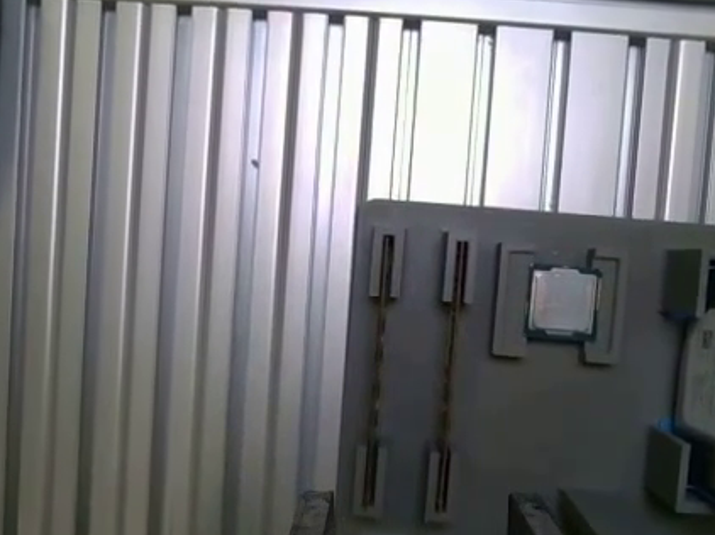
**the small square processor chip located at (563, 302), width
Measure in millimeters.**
The physical width of the small square processor chip located at (563, 302) comes out to 34 mm.

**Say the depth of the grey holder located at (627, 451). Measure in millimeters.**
From the lens, the grey holder located at (627, 451) is about 346 mm away.

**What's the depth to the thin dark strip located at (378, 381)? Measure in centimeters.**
In this image, the depth of the thin dark strip located at (378, 381) is roughly 34 cm.

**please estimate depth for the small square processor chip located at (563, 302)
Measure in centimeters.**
The small square processor chip located at (563, 302) is at a depth of 33 cm.

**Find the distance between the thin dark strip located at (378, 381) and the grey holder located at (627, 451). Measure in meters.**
distance from the thin dark strip located at (378, 381) to the grey holder located at (627, 451) is roughly 0.13 m

